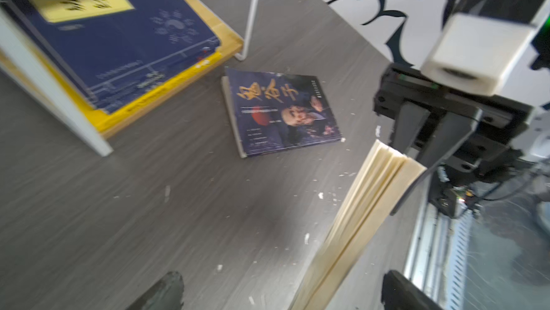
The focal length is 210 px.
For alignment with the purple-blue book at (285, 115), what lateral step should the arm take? right: 1.3 centimeters
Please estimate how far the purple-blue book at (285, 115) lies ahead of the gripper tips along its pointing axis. 32.8 centimeters
